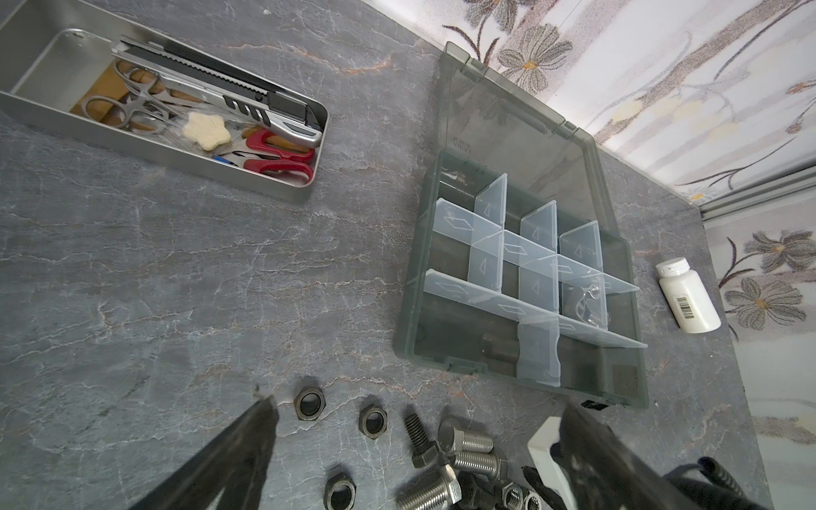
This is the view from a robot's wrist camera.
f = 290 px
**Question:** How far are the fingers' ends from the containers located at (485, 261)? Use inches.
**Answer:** 8.2 in

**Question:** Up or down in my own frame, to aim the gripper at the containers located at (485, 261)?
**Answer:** down

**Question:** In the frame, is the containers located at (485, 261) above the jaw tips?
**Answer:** yes

